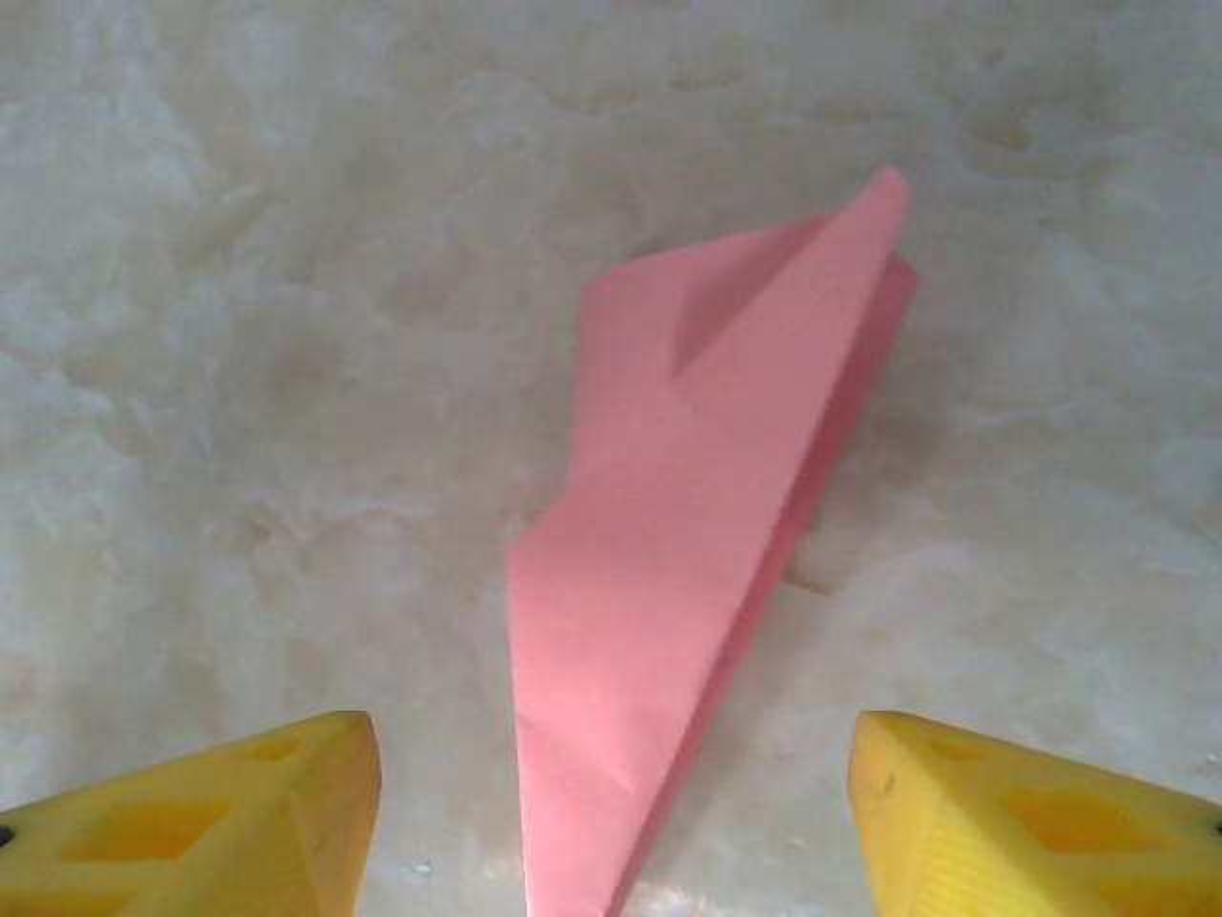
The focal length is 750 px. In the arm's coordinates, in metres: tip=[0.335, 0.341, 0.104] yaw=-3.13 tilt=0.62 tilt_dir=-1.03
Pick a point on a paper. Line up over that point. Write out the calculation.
Paper: at (646, 648)
Where the gripper would land: (726, 656)
Offset right in the image ≈ -0.017 m
Offset up in the image ≈ 0.001 m
Image right, in the arm's axes = (cos(yaw), sin(yaw)) = (cos(-3.13), sin(-3.13)) = (-1.000, -0.012)
Image up, in the arm's axes = (-sin(yaw), cos(yaw)) = (0.012, -1.000)
Move = offset right × image right + offset up × image up = -0.017 × (-1.000, -0.012) + 0.001 × (0.012, -1.000) = (0.017, -0.001) m
New position = tip + move = (0.335, 0.341) + (0.017, -0.001) = (0.352, 0.340) m
Distance to move = √(0.017² + (-0.001)²) = 0.017 m
Lined up before the move (within 0.02 m)? 0.017 < 0.02, so yes
